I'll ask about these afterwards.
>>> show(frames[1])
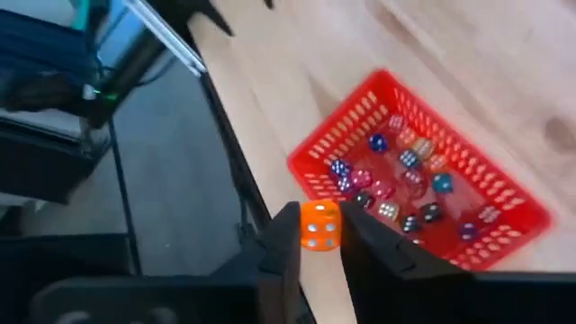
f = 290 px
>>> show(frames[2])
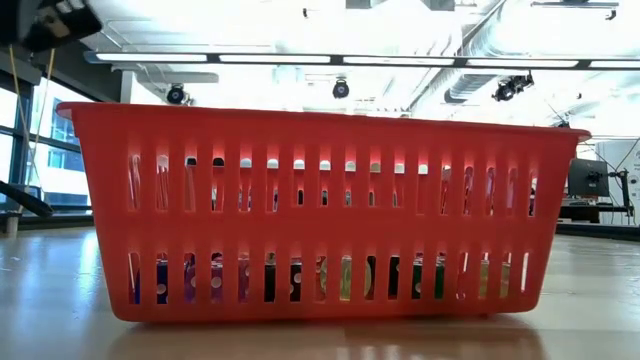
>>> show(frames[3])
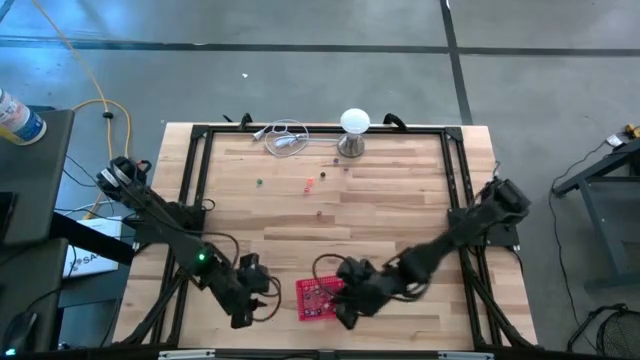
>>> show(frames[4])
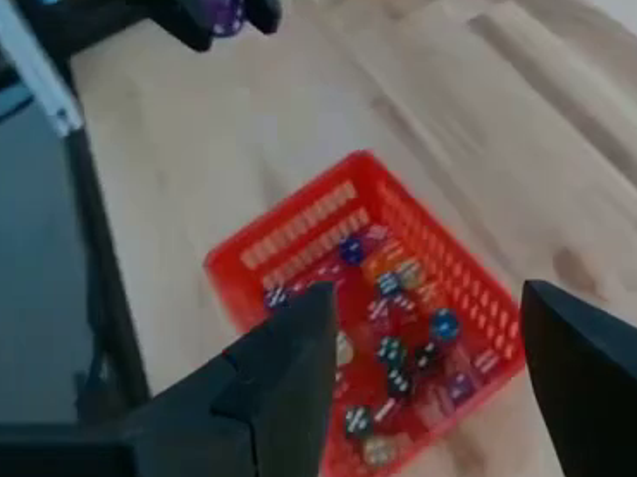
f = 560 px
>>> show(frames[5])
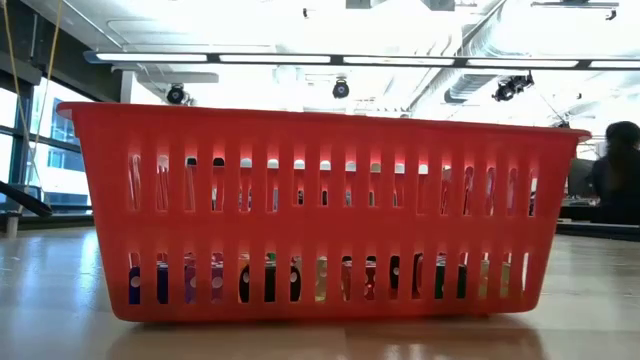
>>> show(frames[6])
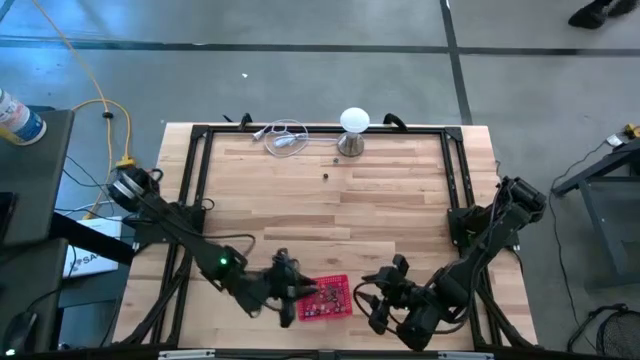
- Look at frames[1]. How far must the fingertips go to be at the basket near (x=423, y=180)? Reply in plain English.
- From the fingertips, the distance to the basket near (x=423, y=180) comes to 0.165 meters.
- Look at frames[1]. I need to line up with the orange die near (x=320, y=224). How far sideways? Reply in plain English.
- I need to move sideways to line up with the orange die near (x=320, y=224), and the move is 0.002 meters to the left.
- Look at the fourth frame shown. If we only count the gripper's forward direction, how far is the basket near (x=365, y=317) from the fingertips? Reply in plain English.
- For the fingertips to be even with the basket near (x=365, y=317), the arm must advance 0.184 meters.
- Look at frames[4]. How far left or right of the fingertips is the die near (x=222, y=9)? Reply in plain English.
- Seen from the wrist camera, the die near (x=222, y=9) is offset from the fingertips by 0.059 meters to the left.
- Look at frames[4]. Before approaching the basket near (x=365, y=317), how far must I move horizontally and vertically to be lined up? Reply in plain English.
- To aim the arm at the basket near (x=365, y=317), jog it 0.023 meters to the left and 0.119 meters down.
